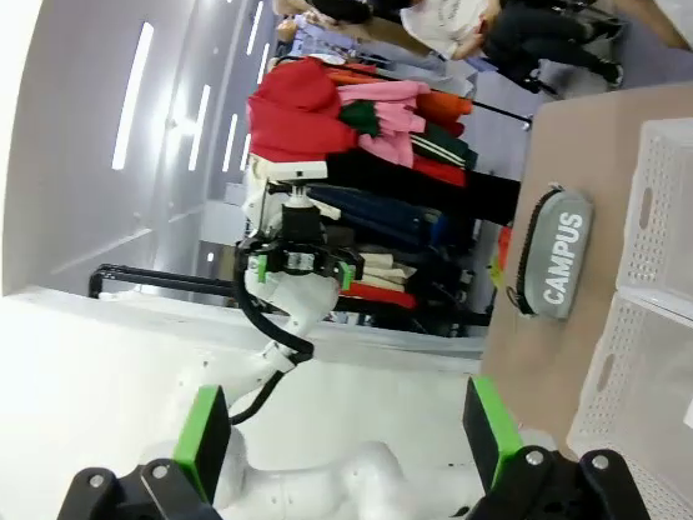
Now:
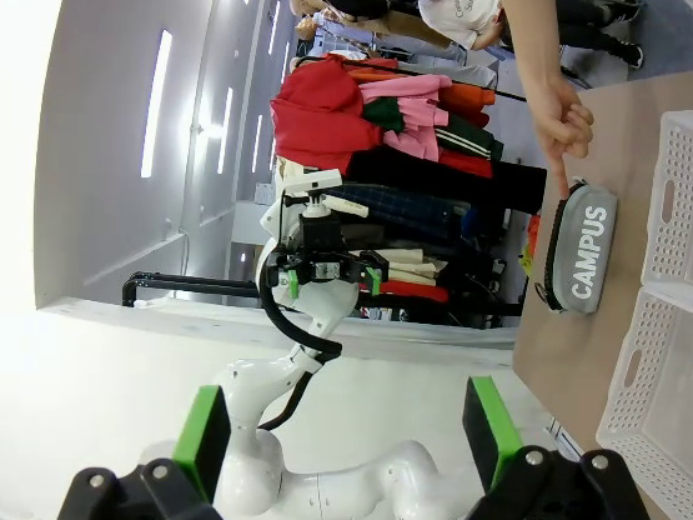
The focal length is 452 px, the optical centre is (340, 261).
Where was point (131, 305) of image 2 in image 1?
[97, 297]
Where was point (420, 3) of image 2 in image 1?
[402, 10]
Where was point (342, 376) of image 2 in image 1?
[307, 378]
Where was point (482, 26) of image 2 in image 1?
[463, 37]
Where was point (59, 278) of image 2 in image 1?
[27, 265]
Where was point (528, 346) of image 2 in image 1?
[498, 351]
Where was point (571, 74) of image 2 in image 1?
[549, 89]
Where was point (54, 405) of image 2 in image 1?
[16, 396]
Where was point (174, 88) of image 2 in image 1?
[151, 81]
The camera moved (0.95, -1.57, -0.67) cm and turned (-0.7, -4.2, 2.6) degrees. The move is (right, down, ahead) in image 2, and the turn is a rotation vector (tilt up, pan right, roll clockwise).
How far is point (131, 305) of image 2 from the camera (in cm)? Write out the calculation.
In image 1: (97, 297)
Lens distortion: too large to triangulate
Depth ≈ 213.5 cm
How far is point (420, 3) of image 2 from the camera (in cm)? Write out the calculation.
In image 1: (402, 10)
Lens distortion: too large to triangulate
Depth ≈ 198.1 cm
